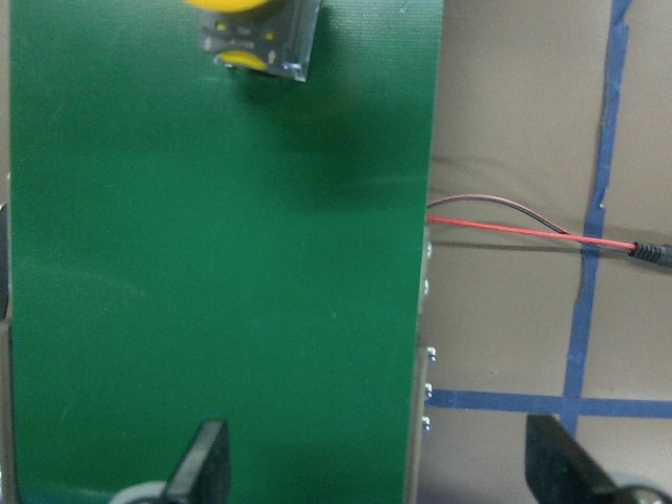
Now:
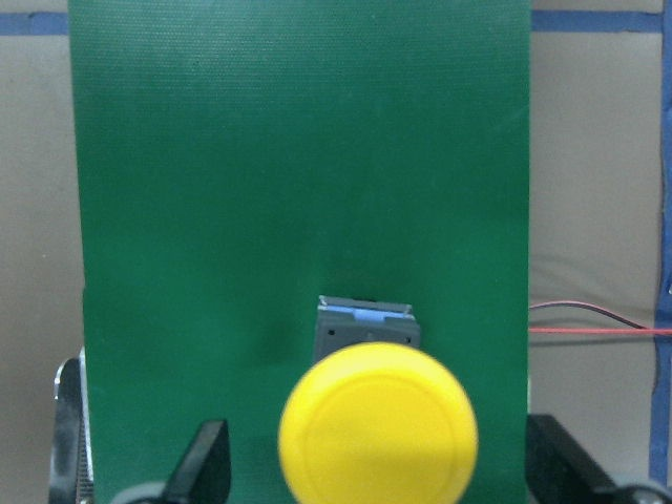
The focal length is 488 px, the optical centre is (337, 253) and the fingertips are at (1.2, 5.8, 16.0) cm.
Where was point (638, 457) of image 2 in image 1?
[555, 366]
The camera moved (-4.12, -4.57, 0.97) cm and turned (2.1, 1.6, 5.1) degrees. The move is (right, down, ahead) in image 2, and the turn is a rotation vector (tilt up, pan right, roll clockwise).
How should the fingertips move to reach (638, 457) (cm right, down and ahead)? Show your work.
Match in image 1: (555, 366)
Lens distortion: small
Corrected for the turn = (555, 366) rotated by (-2.1, -1.6, -5.1) degrees = (551, 364)
Parallax in y = 364 - 457 = -93 px
Pixels from centre = 364 - 253 = 111 px
Depth = (focal length · move down - pixels from centre · move ahead) / parallax = (488 · (-4.57) - 111 · 0.97) / (-93) = (-2230.16 - 107.67) / (-93) = -2337.83 / (-93) = 25.1 cm
Right of the camera ≈ 15.6 cm
Down from the camera ≈ 10.6 cm
Offset = (right, down, depth) - fingertips = (15.6, 10.6, 25.1) - (1.2, 5.8, 16.0) = (14.4, 4.8, 9.1) cm
Between the fingers? no
